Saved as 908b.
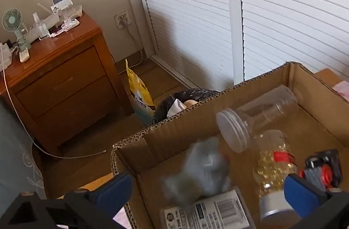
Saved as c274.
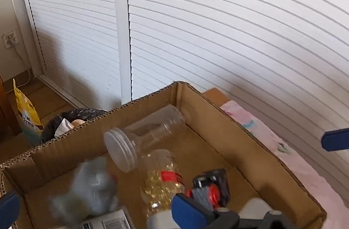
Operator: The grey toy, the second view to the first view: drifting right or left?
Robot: right
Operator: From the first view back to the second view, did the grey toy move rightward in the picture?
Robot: no
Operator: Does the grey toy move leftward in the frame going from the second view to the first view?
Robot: no
